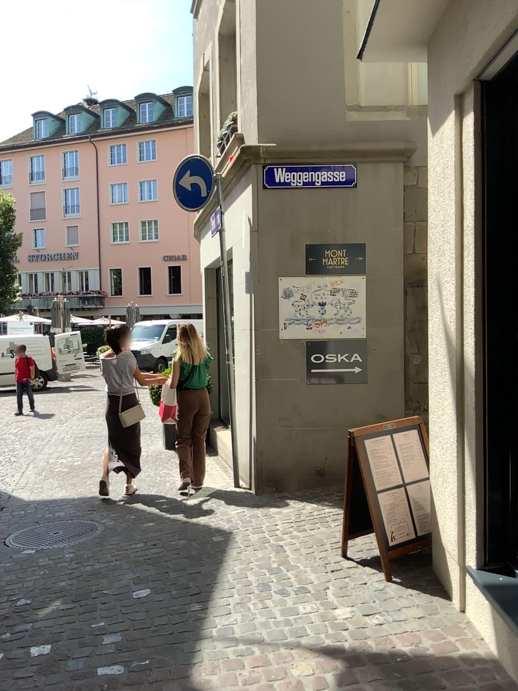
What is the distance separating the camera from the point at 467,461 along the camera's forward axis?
2.71 metres

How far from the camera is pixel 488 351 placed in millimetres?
2549

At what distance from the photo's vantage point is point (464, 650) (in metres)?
2.48

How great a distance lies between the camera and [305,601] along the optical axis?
2.98m

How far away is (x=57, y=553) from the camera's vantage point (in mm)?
3906

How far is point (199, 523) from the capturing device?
438 cm

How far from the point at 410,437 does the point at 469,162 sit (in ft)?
5.40

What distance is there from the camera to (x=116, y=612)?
3.00 metres

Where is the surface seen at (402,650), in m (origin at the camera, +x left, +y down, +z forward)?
(-0.62, 1.35, 2.51)

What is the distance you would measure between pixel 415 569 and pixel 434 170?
87.3 inches

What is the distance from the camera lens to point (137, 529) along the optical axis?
4.32m

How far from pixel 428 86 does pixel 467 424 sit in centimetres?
181

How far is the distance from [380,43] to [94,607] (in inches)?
138

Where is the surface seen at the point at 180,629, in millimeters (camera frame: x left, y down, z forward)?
(387, 1391, 2793)

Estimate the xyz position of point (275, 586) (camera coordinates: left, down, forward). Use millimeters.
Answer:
(-84, 1346, 3184)

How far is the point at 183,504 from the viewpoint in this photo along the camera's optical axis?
4.92 meters

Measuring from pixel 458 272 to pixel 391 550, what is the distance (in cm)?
167
